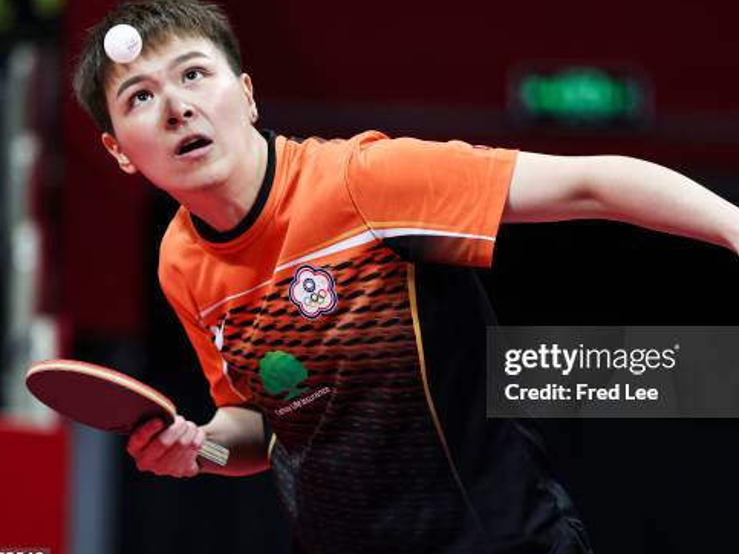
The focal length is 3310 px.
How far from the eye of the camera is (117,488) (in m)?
11.1

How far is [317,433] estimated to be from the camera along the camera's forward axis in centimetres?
479

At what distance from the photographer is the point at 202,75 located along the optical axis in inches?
185

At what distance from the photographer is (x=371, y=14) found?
1185 cm

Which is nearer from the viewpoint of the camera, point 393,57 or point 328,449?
point 328,449

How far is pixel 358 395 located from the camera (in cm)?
475

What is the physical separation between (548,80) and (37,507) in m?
5.52

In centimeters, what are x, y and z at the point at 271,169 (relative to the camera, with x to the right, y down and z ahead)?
(-14, -16, 479)

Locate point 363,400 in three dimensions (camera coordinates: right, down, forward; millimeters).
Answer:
(-9, 176, 4747)

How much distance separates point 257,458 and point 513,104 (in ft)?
21.9

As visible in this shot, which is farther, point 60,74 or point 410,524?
point 60,74

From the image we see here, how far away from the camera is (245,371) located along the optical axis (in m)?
4.92

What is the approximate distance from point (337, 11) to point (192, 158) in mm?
7302

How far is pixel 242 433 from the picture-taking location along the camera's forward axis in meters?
5.16

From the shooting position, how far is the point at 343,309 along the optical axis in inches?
186

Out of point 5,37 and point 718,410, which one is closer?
point 718,410

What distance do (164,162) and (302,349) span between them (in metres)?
0.34

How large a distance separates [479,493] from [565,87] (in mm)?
6851

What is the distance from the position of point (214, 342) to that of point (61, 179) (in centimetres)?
634

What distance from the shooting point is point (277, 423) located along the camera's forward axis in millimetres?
4885

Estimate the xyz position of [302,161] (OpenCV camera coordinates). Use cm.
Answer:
(-10, -17, 484)
